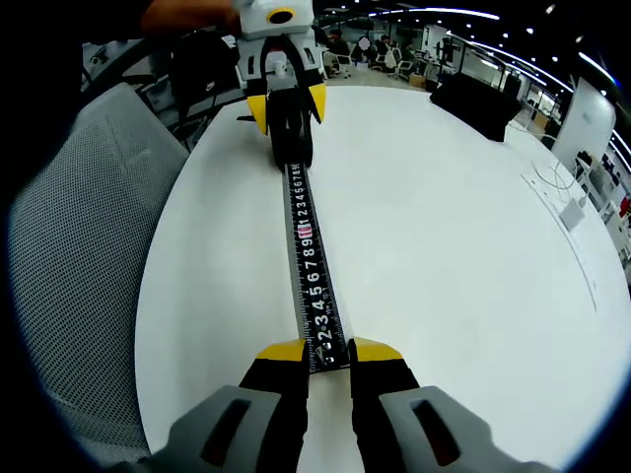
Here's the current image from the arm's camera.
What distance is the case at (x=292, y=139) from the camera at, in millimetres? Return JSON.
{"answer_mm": 193}
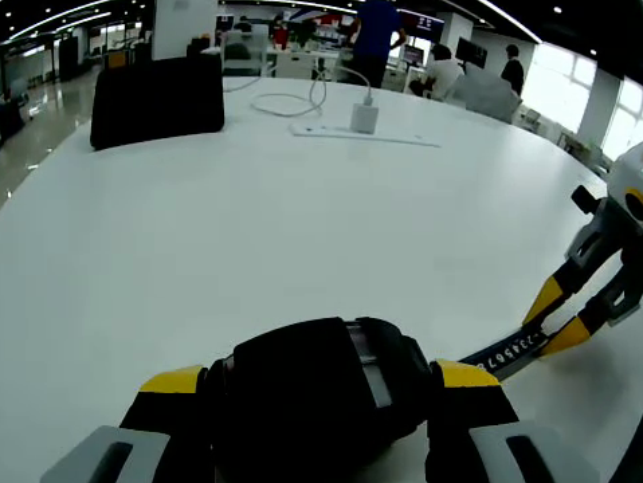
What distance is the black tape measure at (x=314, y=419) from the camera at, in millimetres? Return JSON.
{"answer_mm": 62}
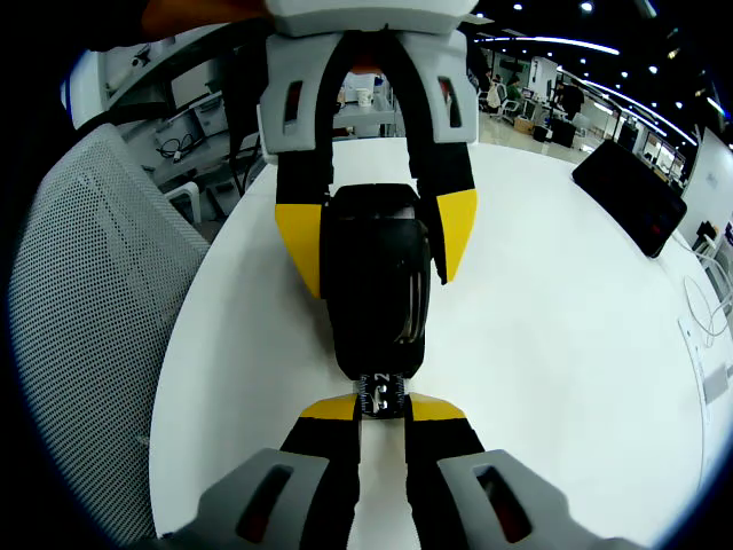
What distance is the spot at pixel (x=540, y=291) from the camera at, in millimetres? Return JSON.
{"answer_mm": 166}
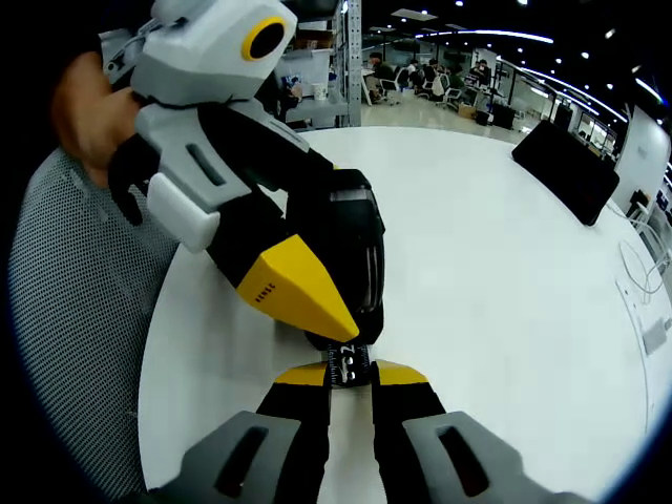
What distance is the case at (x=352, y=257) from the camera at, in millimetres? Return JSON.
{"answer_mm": 87}
